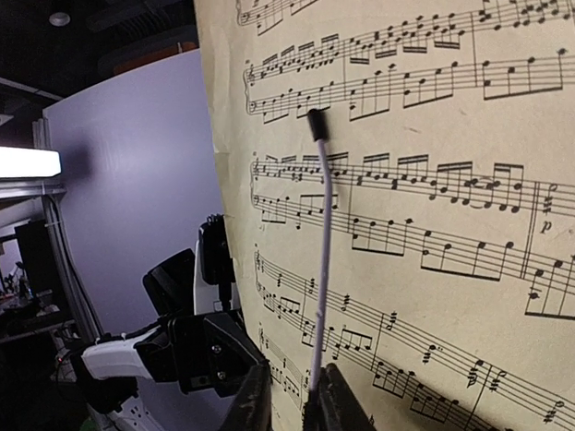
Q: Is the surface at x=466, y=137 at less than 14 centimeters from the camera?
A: yes
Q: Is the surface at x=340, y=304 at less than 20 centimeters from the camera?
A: yes
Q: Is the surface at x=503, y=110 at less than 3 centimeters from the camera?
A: no
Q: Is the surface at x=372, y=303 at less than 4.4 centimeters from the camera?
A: no
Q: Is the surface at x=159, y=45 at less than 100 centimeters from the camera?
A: no
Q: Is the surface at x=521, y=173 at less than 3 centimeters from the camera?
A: no
